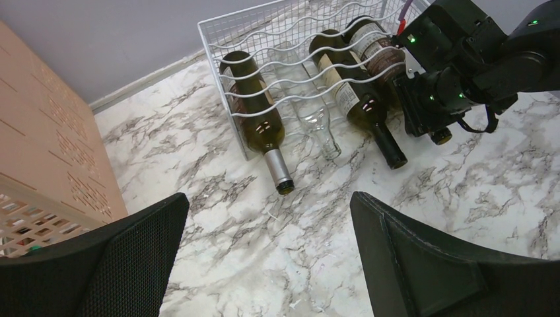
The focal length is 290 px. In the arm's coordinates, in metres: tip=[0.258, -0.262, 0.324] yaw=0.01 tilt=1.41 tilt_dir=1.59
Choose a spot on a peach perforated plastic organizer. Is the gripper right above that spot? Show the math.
Peach perforated plastic organizer: pixel (61, 199)
Going straight down, the gripper lands at: (288, 283)
Gap right in the image ~ -0.251 m
Gap up in the image ~ 0.071 m
Image right, in the arm's axes = (cos(yaw), sin(yaw)) = (cos(0.01), sin(0.01)) = (1.000, 0.010)
Image up, in the arm's axes = (-sin(yaw), cos(yaw)) = (-0.010, 1.000)
Move = gap right * image right + gap up * image up = -0.251 * (1.000, 0.010) + 0.071 * (-0.010, 1.000) = (-0.252, 0.068) m
Goal = tip + move = (0.258, -0.262) + (-0.252, 0.068) = (0.006, -0.194) m
Distance to move = sqrt((-0.252)**2 + 0.068**2) = 0.261 m
Lined up (within 0.02 m)? 0.261 >= 0.02, so no
